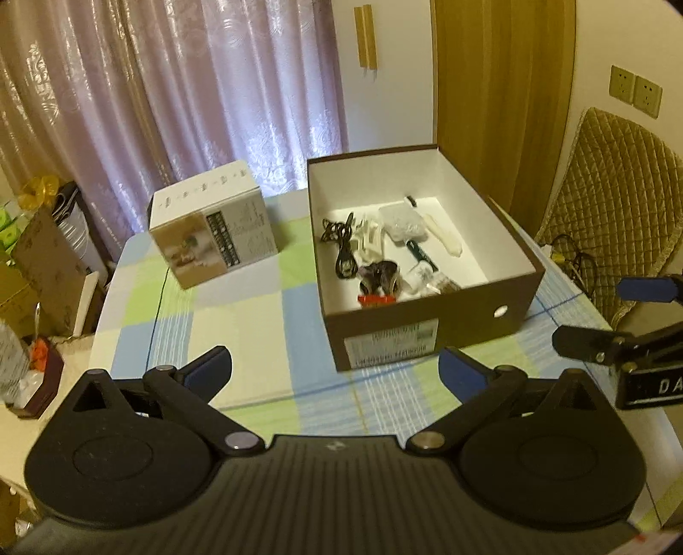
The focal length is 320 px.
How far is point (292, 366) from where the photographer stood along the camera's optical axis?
15.24 inches

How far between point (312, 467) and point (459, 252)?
48.4 centimetres

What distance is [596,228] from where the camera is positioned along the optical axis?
26.41 inches

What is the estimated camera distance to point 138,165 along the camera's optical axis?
1209mm

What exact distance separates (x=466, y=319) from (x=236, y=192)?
0.362 meters

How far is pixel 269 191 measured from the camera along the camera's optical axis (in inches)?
62.75

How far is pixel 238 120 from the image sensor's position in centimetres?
131.0

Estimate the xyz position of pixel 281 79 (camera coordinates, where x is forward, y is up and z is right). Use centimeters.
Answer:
(121.6, 85.4, -24.2)

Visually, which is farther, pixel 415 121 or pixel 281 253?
pixel 415 121

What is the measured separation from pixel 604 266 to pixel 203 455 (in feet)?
3.246

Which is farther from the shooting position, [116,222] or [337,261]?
[116,222]

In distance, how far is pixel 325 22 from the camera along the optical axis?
106.2 cm

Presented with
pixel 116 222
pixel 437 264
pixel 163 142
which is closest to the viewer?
pixel 437 264

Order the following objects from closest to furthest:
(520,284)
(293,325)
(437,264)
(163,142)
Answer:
(520,284) → (293,325) → (437,264) → (163,142)

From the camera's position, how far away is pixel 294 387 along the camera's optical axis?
1.202 ft

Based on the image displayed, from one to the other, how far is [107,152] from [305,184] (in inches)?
40.39

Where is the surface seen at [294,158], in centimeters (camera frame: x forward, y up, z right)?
(150.5, 56.5, -20.3)

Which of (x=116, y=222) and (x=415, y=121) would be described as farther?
(x=116, y=222)

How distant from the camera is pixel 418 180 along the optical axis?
0.582m

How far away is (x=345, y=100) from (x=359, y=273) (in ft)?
3.766

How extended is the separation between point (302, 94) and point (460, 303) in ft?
4.335

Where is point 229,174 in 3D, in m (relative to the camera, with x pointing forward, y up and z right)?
(0.492, 0.161, -0.176)

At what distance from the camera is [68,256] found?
39.64 inches
